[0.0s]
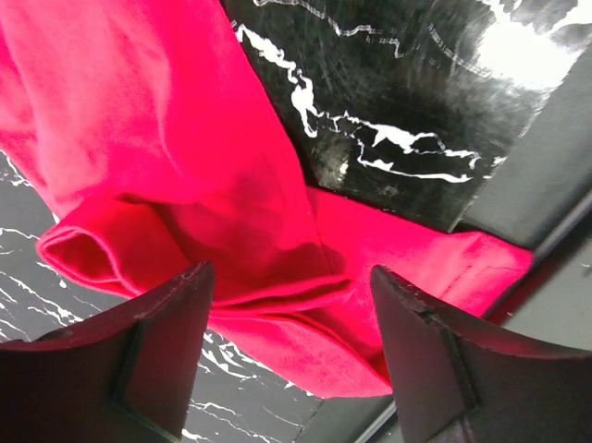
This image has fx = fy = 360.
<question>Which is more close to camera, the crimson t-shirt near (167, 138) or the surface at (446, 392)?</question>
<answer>The surface at (446, 392).</answer>
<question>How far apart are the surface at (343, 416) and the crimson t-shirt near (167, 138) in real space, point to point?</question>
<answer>About 20.4 cm.</answer>
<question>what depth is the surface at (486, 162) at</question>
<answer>About 13.5 cm.</answer>
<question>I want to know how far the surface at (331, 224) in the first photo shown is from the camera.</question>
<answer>About 16.4 cm.</answer>
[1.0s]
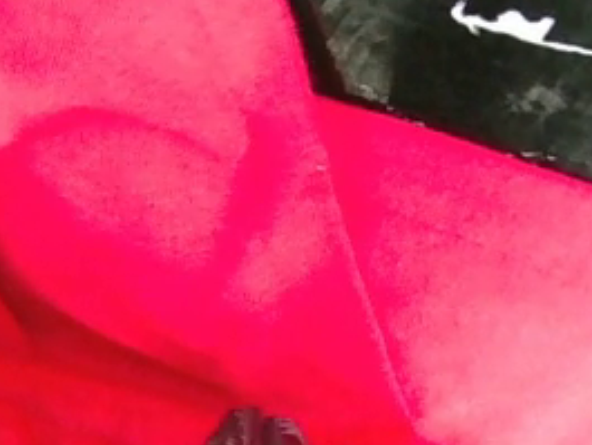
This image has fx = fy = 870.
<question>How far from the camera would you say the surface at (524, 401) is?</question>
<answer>About 16.0 cm.</answer>
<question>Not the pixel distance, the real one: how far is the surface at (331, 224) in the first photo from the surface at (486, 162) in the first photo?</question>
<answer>About 6.7 cm.</answer>
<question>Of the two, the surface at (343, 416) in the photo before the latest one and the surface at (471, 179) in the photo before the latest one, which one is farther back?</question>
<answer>The surface at (343, 416) in the photo before the latest one.</answer>
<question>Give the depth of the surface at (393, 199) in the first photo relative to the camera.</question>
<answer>About 15.2 cm.</answer>
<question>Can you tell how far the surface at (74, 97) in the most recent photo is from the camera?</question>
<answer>About 14.1 cm.</answer>
